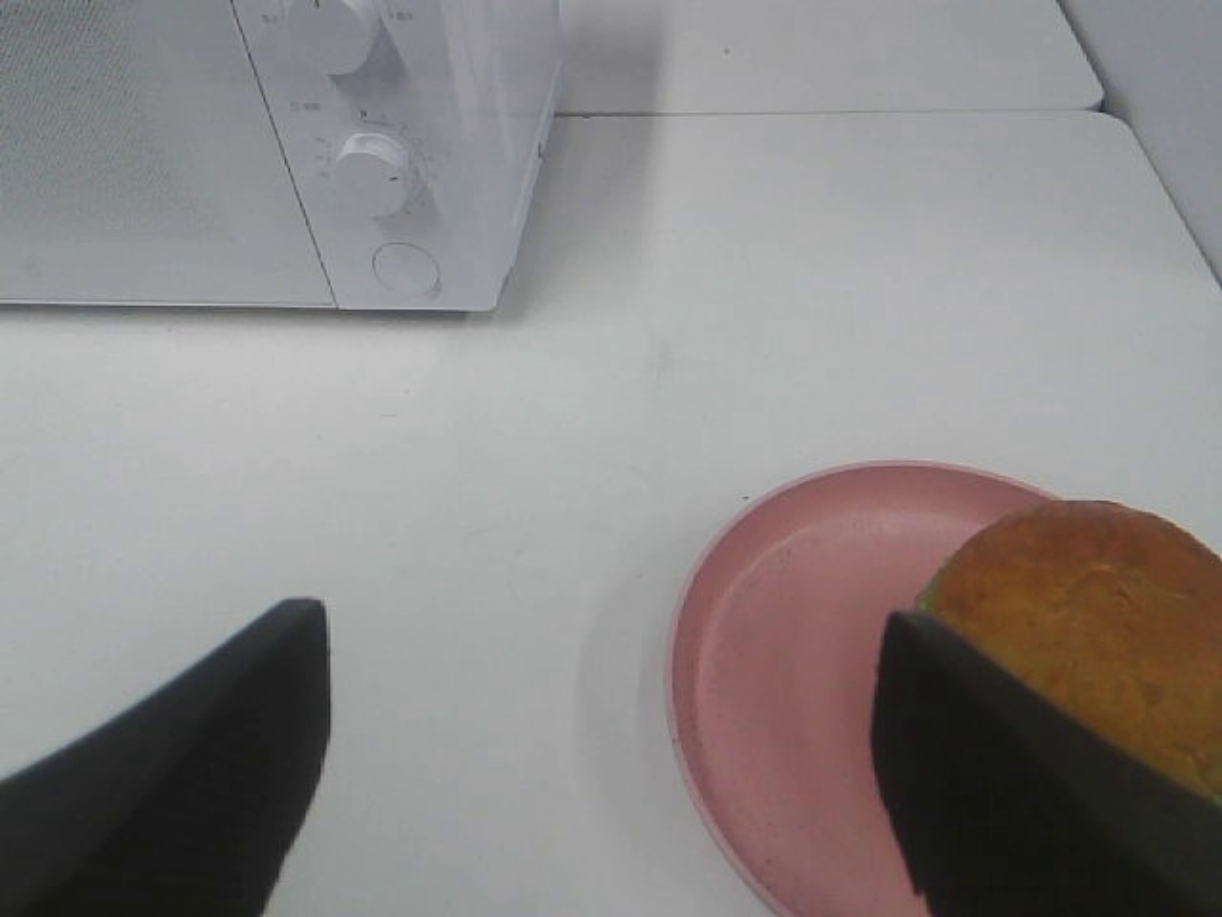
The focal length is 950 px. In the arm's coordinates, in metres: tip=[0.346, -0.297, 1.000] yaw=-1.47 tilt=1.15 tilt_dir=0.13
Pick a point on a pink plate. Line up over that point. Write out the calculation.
Pink plate: pixel (800, 633)
Where the gripper would land: below the picture
Offset right in the picture ≈ 0.067 m
Offset up in the picture ≈ 0.151 m
Picture right, in the arm's axes = (cos(yaw), sin(yaw)) = (cos(-1.47), sin(-1.47)) = (0.101, -0.995)
Picture up, in the arm's axes = (-sin(yaw), cos(yaw)) = (0.995, 0.101)
Move = offset right × picture right + offset up × picture up = 0.067 × (0.101, -0.995) + 0.151 × (0.995, 0.101) = (0.157, -0.051) m
Goal = tip + move = (0.346, -0.297) + (0.157, -0.051) = (0.503, -0.348) m
Length of the move = √(0.157² + (-0.051)²) = 0.165 m
Lined up to begin with (within 0.02 m)? 0.165 ≥ 0.02, so no
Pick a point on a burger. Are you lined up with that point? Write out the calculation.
Burger: pixel (1098, 614)
Where the gripper would land: below the picture
Offset right in the picture ≈ 0.134 m
Offset up in the picture ≈ 0.092 m
Picture right, in the arm's axes = (cos(yaw), sin(yaw)) = (cos(-1.47), sin(-1.47)) = (0.101, -0.995)
Picture up, in the arm's axes = (-sin(yaw), cos(yaw)) = (0.995, 0.101)
Move = offset right × picture right + offset up × picture up = 0.134 × (0.101, -0.995) + 0.092 × (0.995, 0.101) = (0.105, -0.124) m
Goal = tip + move = (0.346, -0.297) + (0.105, -0.124) = (0.451, -0.421) m
Length of the move = √(0.105² + (-0.124)²) = 0.162 m
Lined up (within 0.02 m)? 0.162 ≥ 0.02, so no
